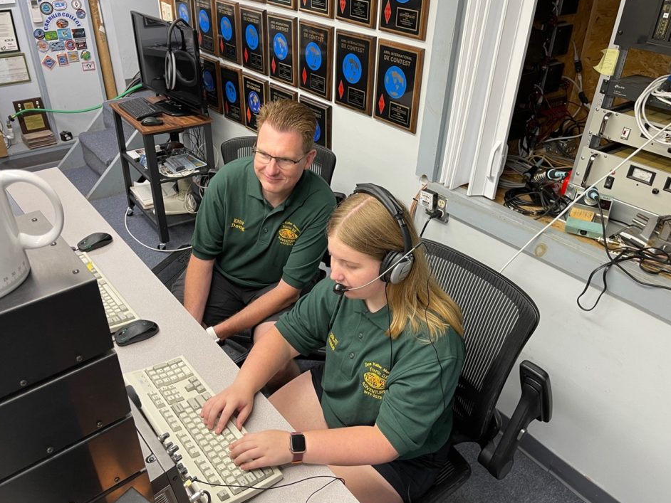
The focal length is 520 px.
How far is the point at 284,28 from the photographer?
2.32m

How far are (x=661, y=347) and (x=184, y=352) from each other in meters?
1.28

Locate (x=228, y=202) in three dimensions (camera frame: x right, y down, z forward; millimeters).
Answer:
(-359, -165, 1737)

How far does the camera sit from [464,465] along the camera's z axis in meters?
1.30

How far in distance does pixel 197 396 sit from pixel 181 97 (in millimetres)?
2215

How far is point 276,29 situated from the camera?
237cm

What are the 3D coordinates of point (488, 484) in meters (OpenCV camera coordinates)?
(0.53, 0.81, 1.83)

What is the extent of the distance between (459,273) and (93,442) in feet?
3.15

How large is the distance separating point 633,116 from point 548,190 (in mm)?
408

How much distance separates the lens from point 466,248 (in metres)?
1.89

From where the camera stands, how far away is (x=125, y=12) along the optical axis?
3.87 metres

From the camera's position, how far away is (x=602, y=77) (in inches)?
59.1

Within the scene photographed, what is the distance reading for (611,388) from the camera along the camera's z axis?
1616mm

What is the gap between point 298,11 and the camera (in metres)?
2.22

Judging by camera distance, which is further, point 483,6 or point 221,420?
point 483,6

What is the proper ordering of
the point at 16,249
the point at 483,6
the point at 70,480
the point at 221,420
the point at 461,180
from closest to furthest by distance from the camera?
the point at 16,249 → the point at 70,480 → the point at 221,420 → the point at 483,6 → the point at 461,180

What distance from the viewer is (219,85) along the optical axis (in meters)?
2.96

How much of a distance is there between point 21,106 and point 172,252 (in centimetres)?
242

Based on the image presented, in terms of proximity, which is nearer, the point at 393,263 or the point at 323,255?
the point at 393,263

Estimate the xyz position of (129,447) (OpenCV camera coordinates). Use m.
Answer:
(-0.29, 0.28, 0.74)

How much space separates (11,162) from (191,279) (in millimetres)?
3122

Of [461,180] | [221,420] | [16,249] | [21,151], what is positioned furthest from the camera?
[21,151]

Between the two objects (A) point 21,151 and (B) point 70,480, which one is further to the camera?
(A) point 21,151
